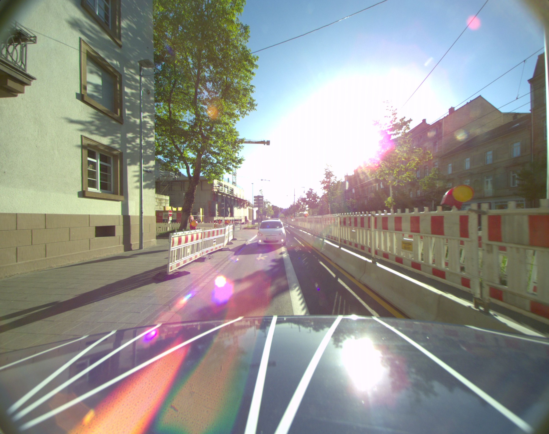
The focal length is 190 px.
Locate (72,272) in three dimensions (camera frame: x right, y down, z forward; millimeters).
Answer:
(-5884, 1538, 5575)

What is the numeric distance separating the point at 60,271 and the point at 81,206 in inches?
81.8

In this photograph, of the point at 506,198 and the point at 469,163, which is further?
the point at 469,163

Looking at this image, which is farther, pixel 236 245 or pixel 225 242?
pixel 236 245

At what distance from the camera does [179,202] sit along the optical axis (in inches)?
1722

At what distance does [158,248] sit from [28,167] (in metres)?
5.84

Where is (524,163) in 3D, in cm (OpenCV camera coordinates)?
(2952, -661, 2287)

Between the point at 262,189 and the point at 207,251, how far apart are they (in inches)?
1417

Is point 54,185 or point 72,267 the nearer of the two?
point 54,185

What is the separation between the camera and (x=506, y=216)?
2498 cm

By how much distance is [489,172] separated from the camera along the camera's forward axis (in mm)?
26600

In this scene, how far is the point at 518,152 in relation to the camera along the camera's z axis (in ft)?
78.0

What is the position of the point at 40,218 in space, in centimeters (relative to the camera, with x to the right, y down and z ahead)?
(-646, -3, 530)

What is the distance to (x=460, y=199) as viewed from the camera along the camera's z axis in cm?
2743

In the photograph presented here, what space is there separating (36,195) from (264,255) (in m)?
7.31

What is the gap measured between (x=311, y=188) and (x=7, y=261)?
2719 cm

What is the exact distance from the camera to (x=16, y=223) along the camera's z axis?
478 centimetres

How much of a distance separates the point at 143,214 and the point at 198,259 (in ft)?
15.8

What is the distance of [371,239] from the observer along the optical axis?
4.17m

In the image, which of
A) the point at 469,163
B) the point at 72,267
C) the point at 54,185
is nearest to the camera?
the point at 54,185

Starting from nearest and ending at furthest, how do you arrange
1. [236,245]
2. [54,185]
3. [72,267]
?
[54,185]
[72,267]
[236,245]

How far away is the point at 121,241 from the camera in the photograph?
26.2ft

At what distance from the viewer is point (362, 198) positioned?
66.4 m
